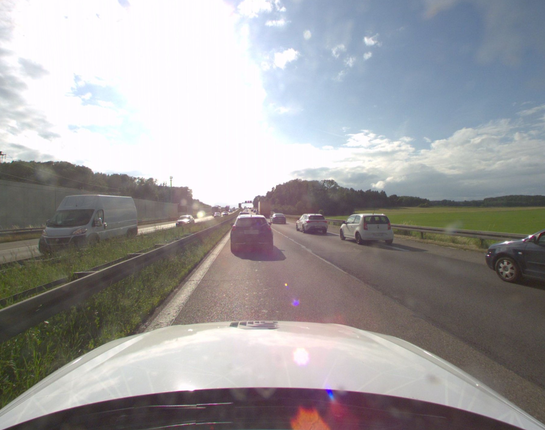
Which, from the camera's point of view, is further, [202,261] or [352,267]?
[202,261]

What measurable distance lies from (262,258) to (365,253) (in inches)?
152

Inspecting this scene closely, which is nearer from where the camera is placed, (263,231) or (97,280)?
(97,280)

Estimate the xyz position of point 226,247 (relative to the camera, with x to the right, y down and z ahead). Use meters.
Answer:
(-2.14, 1.45, 13.06)

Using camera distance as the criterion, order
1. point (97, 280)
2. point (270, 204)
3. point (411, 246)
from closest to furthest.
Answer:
point (97, 280) < point (411, 246) < point (270, 204)

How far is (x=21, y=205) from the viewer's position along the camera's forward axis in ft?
100

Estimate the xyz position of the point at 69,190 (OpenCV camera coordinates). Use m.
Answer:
(-28.77, -3.38, 39.26)

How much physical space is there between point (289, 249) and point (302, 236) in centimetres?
681

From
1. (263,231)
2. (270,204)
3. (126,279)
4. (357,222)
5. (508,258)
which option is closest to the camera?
(126,279)

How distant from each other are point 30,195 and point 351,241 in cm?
3615

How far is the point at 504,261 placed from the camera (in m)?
6.88

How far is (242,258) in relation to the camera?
9974 mm

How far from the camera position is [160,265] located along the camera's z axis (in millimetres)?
7090

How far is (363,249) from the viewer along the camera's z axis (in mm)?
12401

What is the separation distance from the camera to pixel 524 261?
640 cm

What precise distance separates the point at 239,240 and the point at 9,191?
31881mm

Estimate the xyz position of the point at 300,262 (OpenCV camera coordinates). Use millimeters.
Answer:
(806, 1441, 9053)

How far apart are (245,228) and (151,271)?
582cm

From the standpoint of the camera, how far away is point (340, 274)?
24.0 ft

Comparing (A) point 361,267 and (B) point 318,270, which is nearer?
(B) point 318,270

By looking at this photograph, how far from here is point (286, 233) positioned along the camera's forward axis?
21417 millimetres

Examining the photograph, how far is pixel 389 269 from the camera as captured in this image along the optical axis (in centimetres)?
798

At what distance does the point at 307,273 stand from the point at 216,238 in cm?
952
